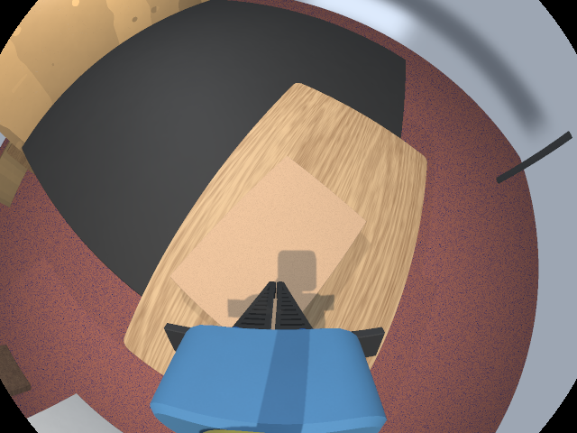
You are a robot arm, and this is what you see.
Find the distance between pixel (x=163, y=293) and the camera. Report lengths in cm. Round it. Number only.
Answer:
26
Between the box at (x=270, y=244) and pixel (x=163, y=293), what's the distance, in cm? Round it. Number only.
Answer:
18
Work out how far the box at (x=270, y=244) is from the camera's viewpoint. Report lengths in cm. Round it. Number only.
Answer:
27
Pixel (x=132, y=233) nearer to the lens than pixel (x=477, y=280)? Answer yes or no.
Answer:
Yes
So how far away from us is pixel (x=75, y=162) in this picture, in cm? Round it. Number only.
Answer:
28
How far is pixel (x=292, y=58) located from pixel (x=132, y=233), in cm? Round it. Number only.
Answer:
60
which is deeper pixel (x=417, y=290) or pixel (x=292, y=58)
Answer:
pixel (x=417, y=290)
